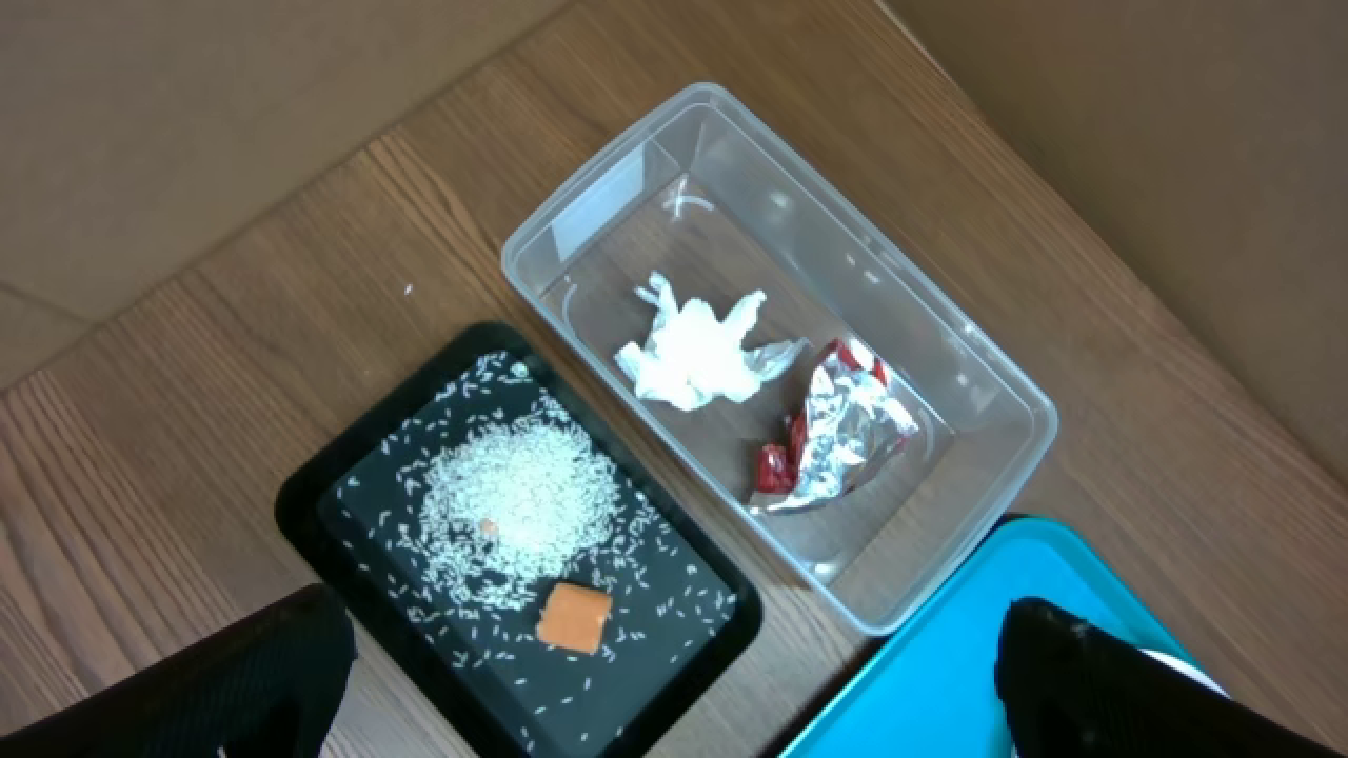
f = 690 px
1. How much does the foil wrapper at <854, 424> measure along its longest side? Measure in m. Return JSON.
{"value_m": 0.121}
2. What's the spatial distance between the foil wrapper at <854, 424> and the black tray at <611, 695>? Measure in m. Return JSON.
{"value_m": 0.237}
